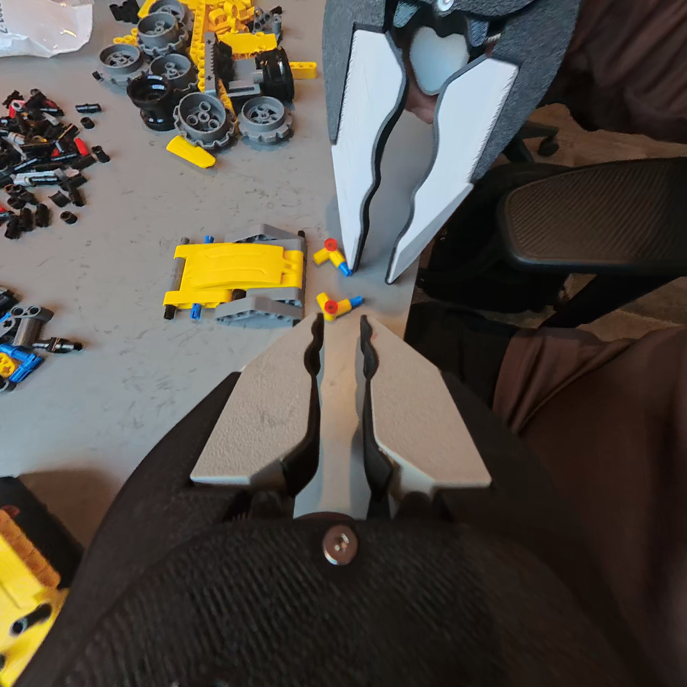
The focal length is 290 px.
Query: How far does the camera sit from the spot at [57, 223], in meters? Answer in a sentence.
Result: From the lens, the spot at [57, 223] is about 0.187 meters away.
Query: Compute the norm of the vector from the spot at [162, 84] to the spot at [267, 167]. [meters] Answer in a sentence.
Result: The spot at [162, 84] and the spot at [267, 167] sit about 0.098 meters from each other.
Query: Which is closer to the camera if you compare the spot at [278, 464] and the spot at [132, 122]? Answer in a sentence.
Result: Comparing how far the spot at [278, 464] and the spot at [132, 122] are from the camera, the nearer is the spot at [278, 464].
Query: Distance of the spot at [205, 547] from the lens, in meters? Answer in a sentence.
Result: Relative to the camera, the spot at [205, 547] sits at a depth of 0.049 meters.
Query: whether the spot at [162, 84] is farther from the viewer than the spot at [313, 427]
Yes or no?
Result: Yes.
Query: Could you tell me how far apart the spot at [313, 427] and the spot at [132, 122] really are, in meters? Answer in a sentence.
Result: In the real scene, the spot at [313, 427] and the spot at [132, 122] are separated by 0.281 meters, point to point.
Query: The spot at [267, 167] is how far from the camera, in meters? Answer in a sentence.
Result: Along the camera's viewing axis, the spot at [267, 167] is 0.209 meters out.
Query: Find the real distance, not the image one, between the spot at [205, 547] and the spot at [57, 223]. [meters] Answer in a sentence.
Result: As the crow flies, the spot at [205, 547] to the spot at [57, 223] is 0.240 meters.
